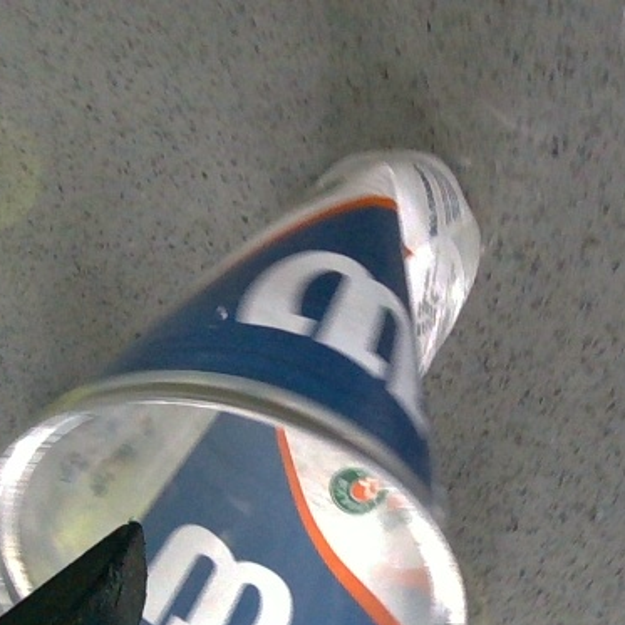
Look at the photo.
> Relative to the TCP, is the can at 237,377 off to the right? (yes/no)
no
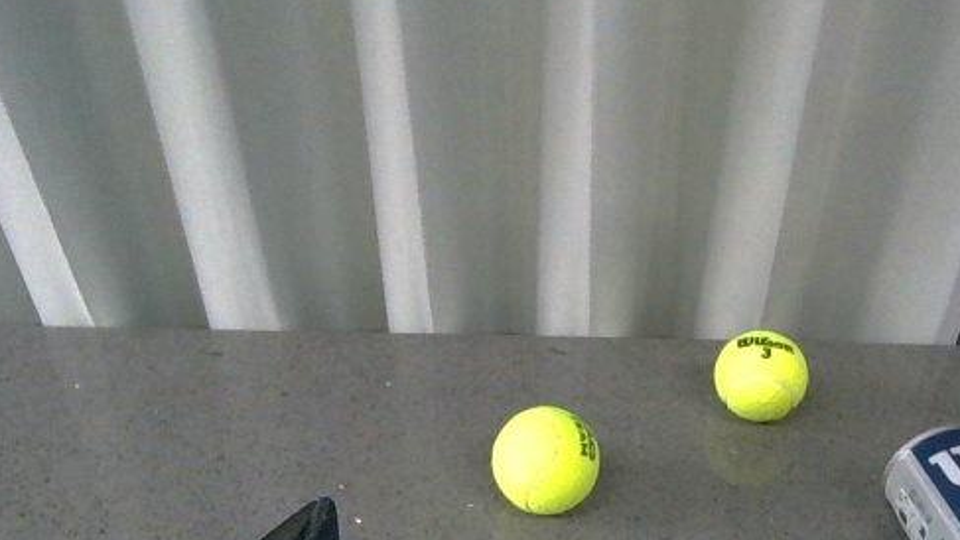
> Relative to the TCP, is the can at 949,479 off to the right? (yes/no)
yes
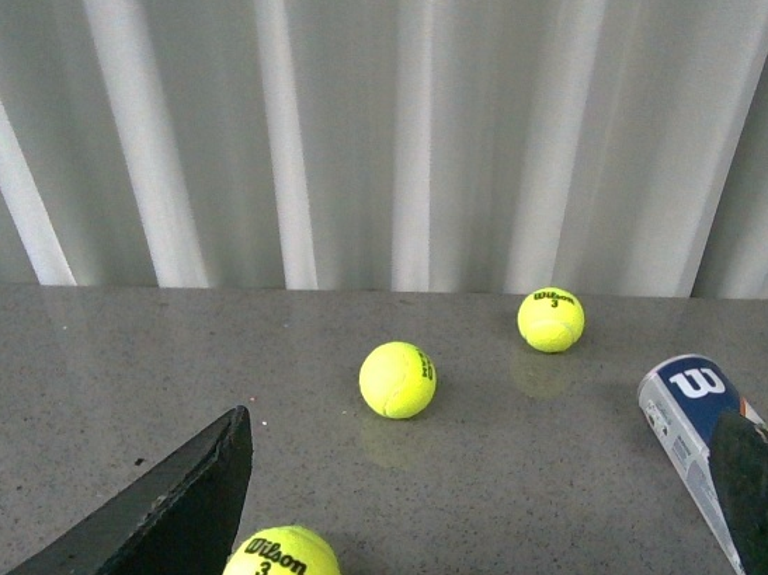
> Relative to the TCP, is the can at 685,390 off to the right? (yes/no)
yes
